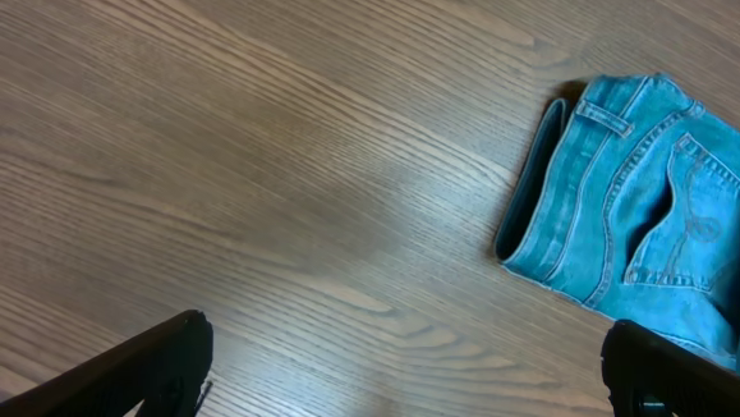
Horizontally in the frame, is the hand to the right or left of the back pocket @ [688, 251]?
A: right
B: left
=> B
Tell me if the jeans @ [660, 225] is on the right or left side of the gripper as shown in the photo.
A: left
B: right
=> B
